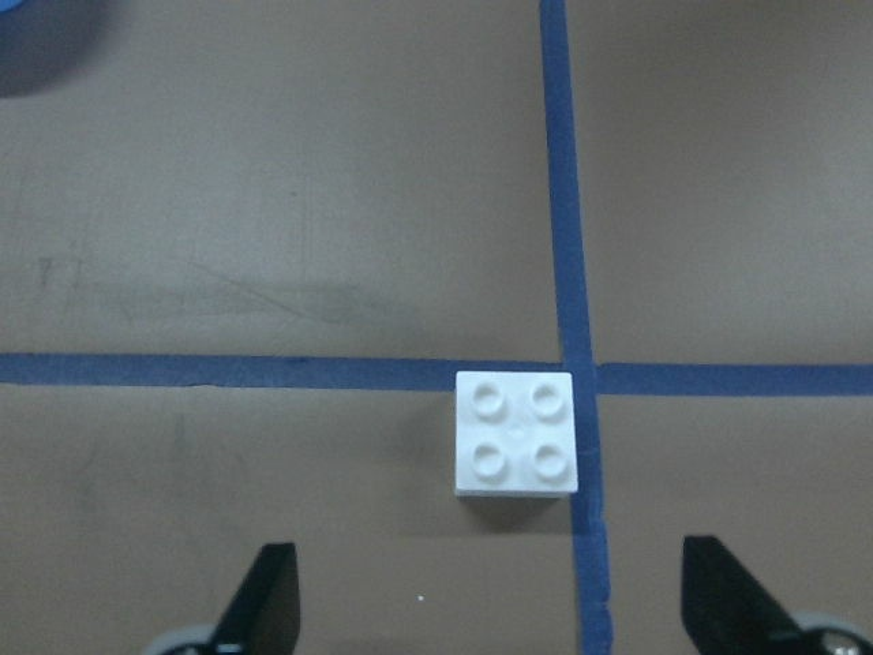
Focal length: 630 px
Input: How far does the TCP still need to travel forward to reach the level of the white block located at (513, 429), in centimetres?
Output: 1.1
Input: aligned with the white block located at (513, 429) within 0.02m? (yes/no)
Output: No.
